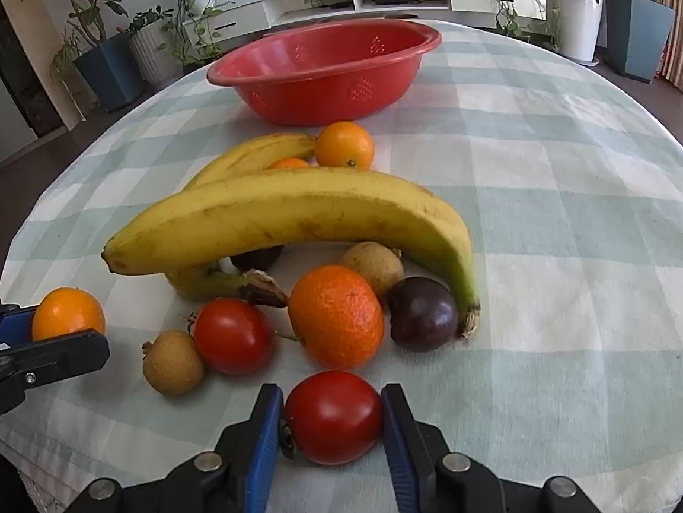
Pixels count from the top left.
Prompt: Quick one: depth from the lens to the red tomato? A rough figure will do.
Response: 11 cm

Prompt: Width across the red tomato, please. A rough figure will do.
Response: 3 cm

